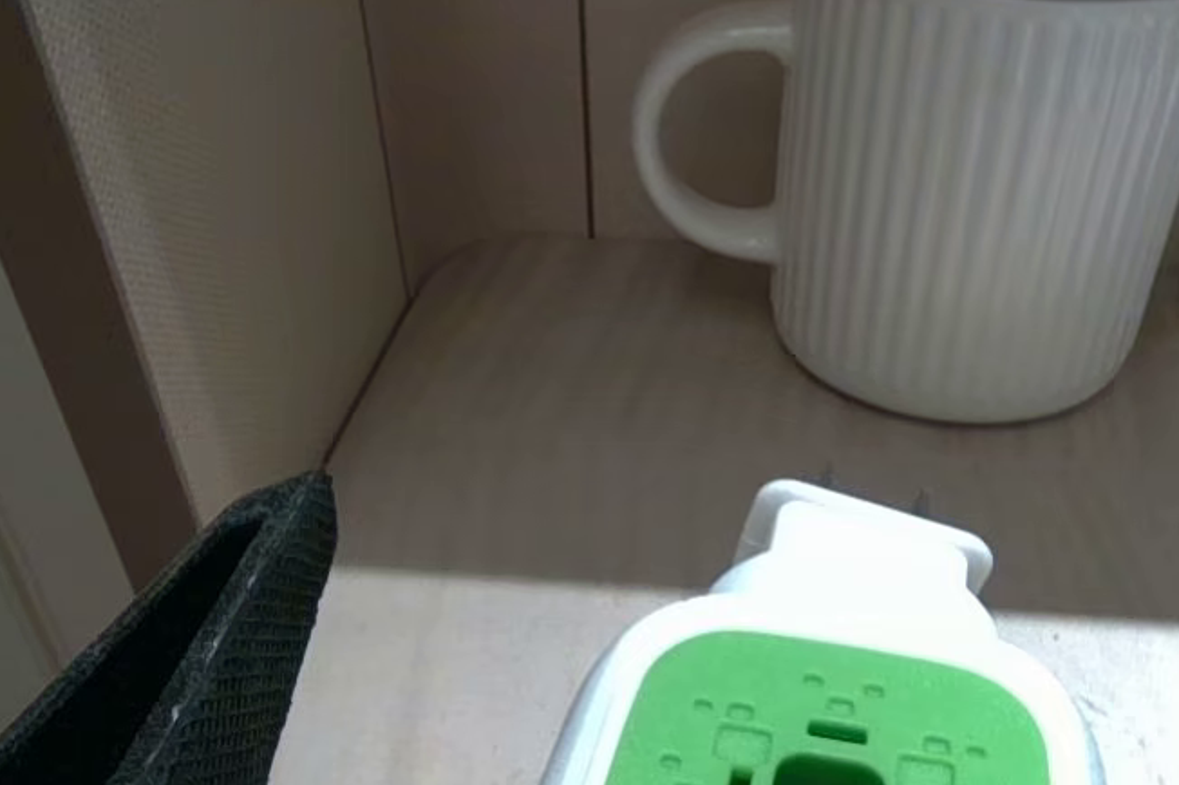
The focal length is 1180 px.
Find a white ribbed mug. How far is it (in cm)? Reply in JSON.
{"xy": [997, 24], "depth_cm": 22.7}
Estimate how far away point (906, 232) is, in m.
0.258
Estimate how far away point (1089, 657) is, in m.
0.221
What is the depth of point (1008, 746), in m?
0.095
